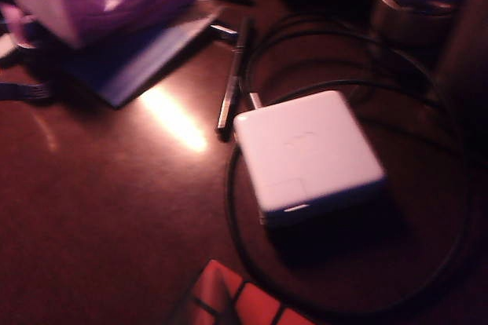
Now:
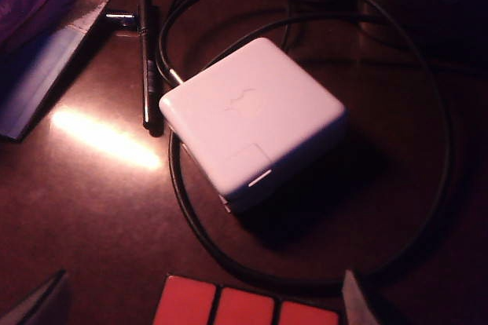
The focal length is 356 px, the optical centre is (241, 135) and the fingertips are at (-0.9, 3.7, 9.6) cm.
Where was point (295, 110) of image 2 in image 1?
[341, 162]
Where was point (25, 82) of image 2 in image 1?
[133, 62]
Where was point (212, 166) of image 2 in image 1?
[260, 186]
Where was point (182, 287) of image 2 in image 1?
[219, 271]
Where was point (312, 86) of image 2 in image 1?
[362, 148]
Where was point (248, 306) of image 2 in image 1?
[261, 301]
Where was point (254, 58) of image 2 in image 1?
[322, 107]
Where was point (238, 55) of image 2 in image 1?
[310, 100]
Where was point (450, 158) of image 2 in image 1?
[458, 243]
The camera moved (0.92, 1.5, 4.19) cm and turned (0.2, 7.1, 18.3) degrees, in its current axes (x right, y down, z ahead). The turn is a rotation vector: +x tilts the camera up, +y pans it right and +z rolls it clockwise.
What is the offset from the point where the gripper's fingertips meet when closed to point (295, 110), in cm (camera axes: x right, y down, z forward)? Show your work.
In image 1: (341, 162)
Lens distortion: small
Without the rotation = (341, 162) rotated by (-0.2, -7.1, -18.3) degrees = (299, 137)
Shift in y = 137 - 110 = 27 px
Pixels from centre = 137 - 135 = 2 px
Depth = (focal length × move down - pixels from centre × move ahead) / shift = (356 × 1.5 - 2 × 4.19) / 27 = (534 - 8.38) / 27 = 525.62 / 27 = 19.5 cm
Right of the camera = (x - centre x) × depth / focal length = (295 - 241) × 19.5 / 356 = 3.0 cm
Down from the camera = (y - centre y) × depth / focal length = (110 - 135) × 19.5 / 356 = -1.4 cm
Offset = (right, down, depth) - fingertips = (3.0, -1.4, 19.5) - (-0.9, 3.7, 9.6) = (3.9, -5.1, 9.9) cm
Would closing now pinch that exact spot? no
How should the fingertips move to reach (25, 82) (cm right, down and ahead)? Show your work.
In image 1: (133, 62)
Lens distortion: small
Without the rotation = (133, 62) rotated by (-0.2, -7.1, -18.3) degrees = (65, 106)
Shift in x = 65 - 25 = 40 px
Pixels from centre = 65 - 241 = -176 px
Depth = (focal length × move right - pixels from centre × move ahead) / shift = (356 × 0.92 - (-176) × 4.19) / 40 = (327.52 - (-737.44)) / 40 = 1064.96 / 40 = 26.6 cm
Right of the camera = (x - centre x) × depth / focal length = (25 - 241) × 26.6 / 356 = -16.1 cm
Down from the camera = (y - centre y) × depth / focal length = (82 - 135) × 26.6 / 356 = -4.0 cm
Offset = (right, down, depth) - fingertips = (-16.1, -4.0, 26.6) - (-0.9, 3.7, 9.6) = (-15.2, -7.7, 17.0) cm
Would closing now pinch that exact spot? no
